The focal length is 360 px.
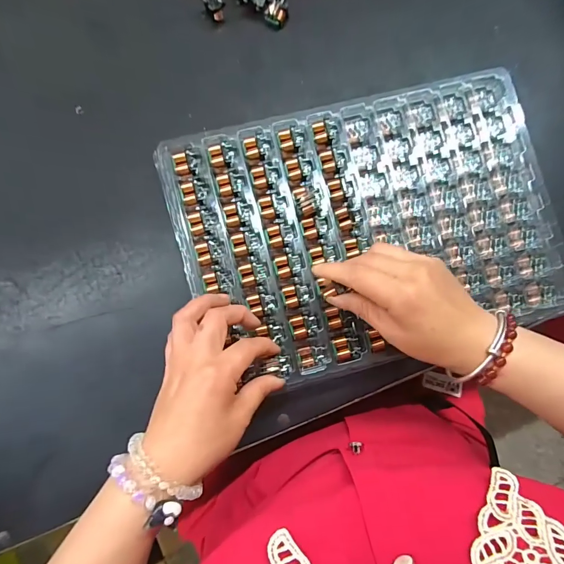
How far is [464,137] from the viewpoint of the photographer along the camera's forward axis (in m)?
0.355

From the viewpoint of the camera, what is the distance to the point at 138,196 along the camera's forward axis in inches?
14.34

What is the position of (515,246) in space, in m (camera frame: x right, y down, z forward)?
(0.222, -0.032, 0.331)

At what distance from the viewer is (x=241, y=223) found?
1.088ft

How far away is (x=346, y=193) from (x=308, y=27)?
19.0cm

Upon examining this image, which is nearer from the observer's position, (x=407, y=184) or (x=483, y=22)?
(x=407, y=184)

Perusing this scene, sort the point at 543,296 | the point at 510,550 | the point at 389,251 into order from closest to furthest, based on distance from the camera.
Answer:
the point at 510,550
the point at 389,251
the point at 543,296

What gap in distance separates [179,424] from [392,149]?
1.000 ft

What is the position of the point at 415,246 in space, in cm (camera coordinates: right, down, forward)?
(12.8, -3.2, 33.7)

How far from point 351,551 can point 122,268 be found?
300mm

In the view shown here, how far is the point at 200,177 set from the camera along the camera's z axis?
34.0 centimetres

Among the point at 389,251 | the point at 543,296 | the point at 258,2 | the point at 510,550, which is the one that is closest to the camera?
the point at 510,550

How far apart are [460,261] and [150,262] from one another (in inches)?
11.56

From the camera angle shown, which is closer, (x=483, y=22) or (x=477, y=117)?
(x=477, y=117)

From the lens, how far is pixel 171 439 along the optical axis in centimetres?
23.1

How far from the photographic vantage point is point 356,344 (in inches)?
12.02

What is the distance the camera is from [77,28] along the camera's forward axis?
1.331 feet

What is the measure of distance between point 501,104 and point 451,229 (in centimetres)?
13.3

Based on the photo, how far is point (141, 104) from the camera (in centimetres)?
38.9

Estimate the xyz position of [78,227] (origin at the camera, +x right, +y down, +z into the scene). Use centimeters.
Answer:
(-18.9, -4.8, 36.2)

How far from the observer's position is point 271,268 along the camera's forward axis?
325 mm

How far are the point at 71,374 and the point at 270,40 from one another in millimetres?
380
